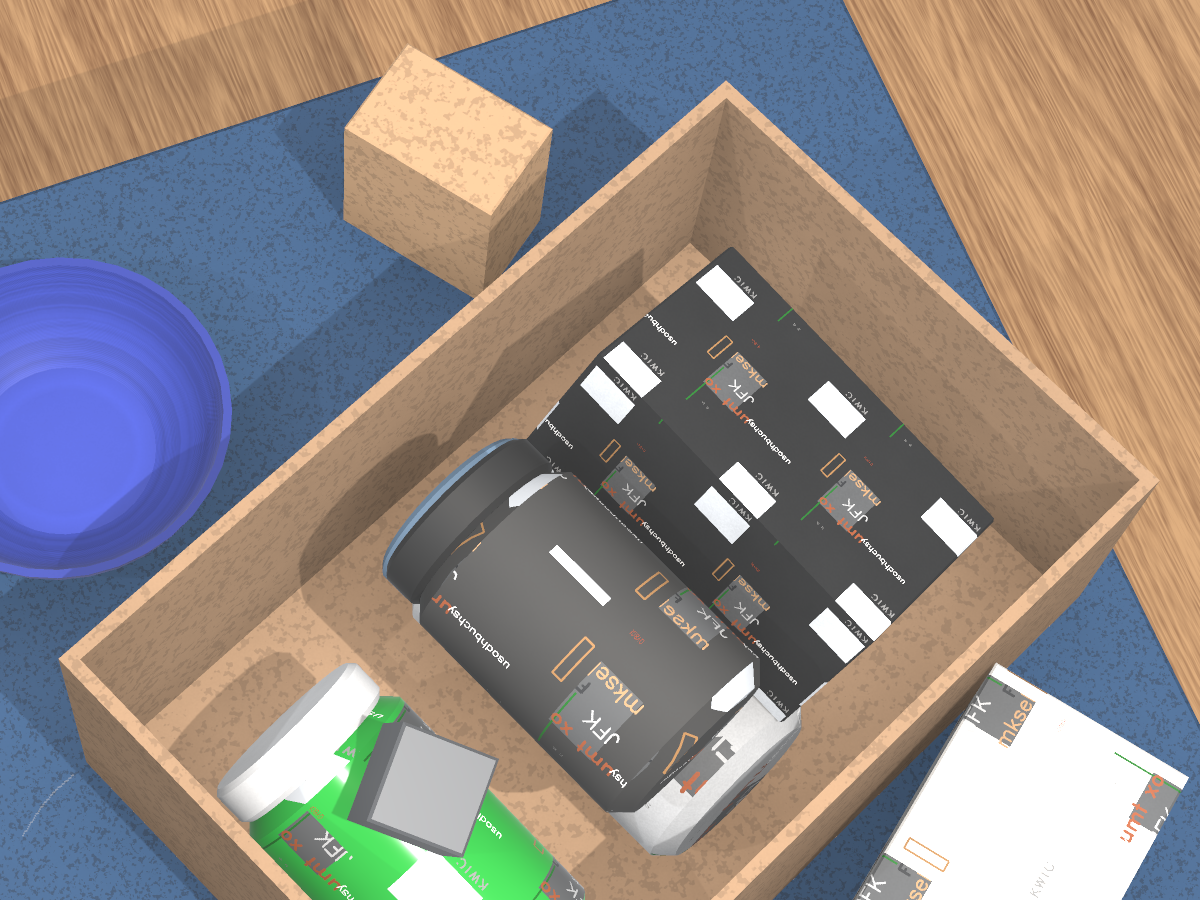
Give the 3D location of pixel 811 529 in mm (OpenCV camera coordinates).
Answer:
(68, 25, 1004)

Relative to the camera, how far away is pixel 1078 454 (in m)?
1.05

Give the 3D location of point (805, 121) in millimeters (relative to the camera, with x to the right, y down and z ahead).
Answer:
(79, -126, 1205)

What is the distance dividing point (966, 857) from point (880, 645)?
0.11m

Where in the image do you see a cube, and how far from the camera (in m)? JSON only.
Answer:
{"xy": [423, 789], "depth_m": 0.973}

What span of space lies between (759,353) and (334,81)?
3.672 ft

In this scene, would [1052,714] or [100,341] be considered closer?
[1052,714]

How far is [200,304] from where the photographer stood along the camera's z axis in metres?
1.16

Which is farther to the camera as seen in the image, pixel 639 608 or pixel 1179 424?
pixel 1179 424

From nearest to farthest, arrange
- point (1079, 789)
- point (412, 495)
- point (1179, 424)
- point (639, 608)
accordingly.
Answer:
point (639, 608) → point (1079, 789) → point (412, 495) → point (1179, 424)

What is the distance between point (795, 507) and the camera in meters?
1.01

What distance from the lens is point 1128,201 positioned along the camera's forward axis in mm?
2120

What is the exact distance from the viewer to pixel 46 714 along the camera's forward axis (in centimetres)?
109.7

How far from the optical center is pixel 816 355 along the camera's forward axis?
104.2 cm

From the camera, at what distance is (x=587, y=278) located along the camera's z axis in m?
1.10

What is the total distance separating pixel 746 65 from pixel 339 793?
36.1 cm

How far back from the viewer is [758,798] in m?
1.10

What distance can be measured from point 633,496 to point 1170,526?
42.18 inches
